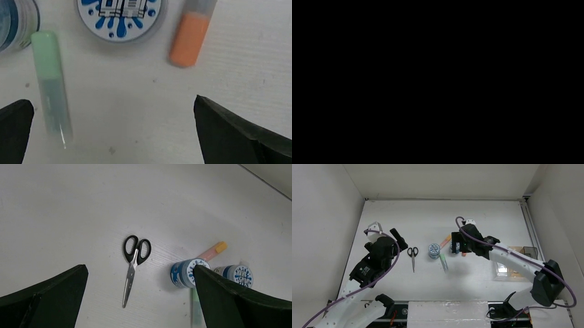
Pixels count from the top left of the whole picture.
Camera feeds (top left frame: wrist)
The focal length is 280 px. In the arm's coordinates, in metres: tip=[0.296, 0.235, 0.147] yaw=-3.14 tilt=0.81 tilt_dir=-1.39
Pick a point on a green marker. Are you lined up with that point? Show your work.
Green marker: at (51, 83)
Going straight down, the gripper lands at: (141, 78)
Error right in the image ≈ -0.087 m
Error up in the image ≈ -0.005 m
Image right, in the arm's axes = (cos(yaw), sin(yaw)) = (cos(-3.14), sin(-3.14)) = (-1.000, -0.002)
Image up, in the arm's axes = (-sin(yaw), cos(yaw)) = (0.002, -1.000)
Move = error right * image right + error up * image up = -0.087 * (-1.000, -0.002) + (-0.005) * (0.002, -1.000) = (0.087, 0.005) m
Goal = tip + move = (0.296, 0.235) + (0.087, 0.005) = (0.383, 0.240) m
Distance to move = sqrt(0.087^2 + 0.005^2) = 0.087 m
Lined up (within 0.02 m)? 0.087 >= 0.02, so no
